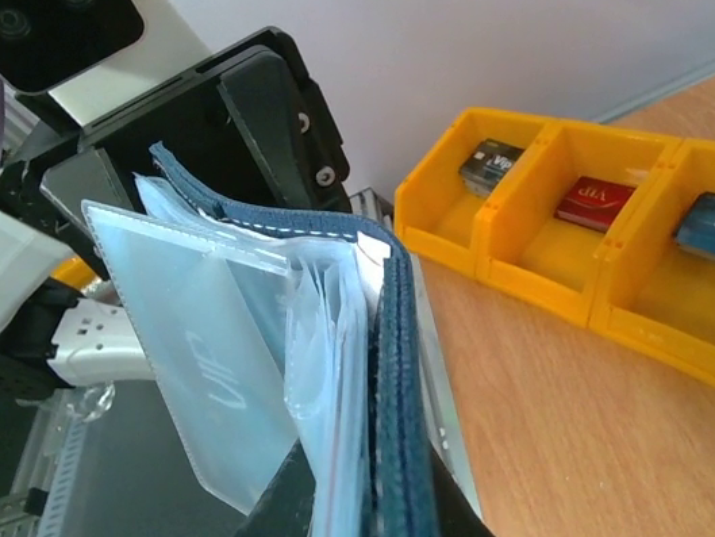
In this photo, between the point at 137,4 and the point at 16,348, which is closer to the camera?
the point at 137,4

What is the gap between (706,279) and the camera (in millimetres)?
445

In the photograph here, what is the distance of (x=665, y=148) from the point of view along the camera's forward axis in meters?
0.451

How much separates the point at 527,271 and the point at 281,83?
1.406ft

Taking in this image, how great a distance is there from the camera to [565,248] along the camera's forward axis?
526mm

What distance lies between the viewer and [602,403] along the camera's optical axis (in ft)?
1.420

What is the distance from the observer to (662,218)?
0.440 metres

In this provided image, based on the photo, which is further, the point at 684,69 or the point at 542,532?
the point at 684,69

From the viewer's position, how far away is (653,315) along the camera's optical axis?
0.449 m

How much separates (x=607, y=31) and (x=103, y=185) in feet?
2.033

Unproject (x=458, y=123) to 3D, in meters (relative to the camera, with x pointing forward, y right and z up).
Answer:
(0.601, 0.115, 0.165)

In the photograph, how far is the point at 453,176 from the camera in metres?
0.618

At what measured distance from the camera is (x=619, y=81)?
641 mm

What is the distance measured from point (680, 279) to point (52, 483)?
0.764 meters

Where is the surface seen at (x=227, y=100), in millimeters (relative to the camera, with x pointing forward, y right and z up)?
(156, -38, 50)

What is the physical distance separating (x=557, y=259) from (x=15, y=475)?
0.767m

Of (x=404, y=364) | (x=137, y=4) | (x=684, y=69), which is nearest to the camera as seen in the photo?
(x=404, y=364)

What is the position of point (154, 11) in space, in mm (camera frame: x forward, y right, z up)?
(156, -61, 77)

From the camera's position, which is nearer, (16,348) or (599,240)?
(16,348)

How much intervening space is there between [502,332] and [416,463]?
468mm

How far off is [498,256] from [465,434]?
171 millimetres

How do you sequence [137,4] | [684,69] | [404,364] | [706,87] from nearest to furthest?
1. [404,364]
2. [137,4]
3. [706,87]
4. [684,69]

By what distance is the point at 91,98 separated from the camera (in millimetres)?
168
